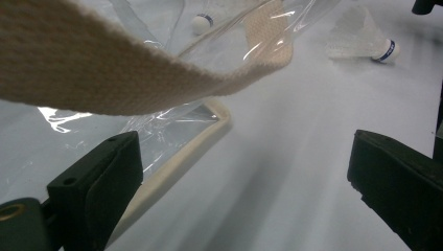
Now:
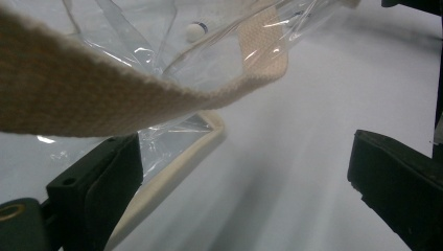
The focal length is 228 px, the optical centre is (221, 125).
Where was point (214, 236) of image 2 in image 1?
[219, 221]
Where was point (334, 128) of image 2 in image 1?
[338, 120]
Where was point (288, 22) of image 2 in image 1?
[294, 13]
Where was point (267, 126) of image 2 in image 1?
[272, 117]
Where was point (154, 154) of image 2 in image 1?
[161, 144]
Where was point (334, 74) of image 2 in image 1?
[340, 67]
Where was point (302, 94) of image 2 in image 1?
[307, 87]
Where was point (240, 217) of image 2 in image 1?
[244, 203]
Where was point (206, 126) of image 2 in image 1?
[212, 116]
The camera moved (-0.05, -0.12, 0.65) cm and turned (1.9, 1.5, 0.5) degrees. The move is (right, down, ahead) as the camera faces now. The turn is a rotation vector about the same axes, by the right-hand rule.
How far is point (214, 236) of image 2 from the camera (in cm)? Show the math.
In image 1: (219, 221)
Lens distortion: small
Corrected for the turn = (219, 221) rotated by (-1.9, -1.5, -0.5) degrees = (214, 230)
Shift in y = 230 − 236 = -6 px, too small to triangulate
Estimated depth ≈ 13.5 cm
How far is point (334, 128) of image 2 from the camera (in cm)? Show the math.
In image 1: (338, 120)
Lens distortion: small
Corrected for the turn = (338, 120) rotated by (-1.9, -1.5, -0.5) degrees = (331, 127)
Shift in x = 331 − 334 = -3 px, too small to triangulate
Estimated depth ≈ 20.8 cm
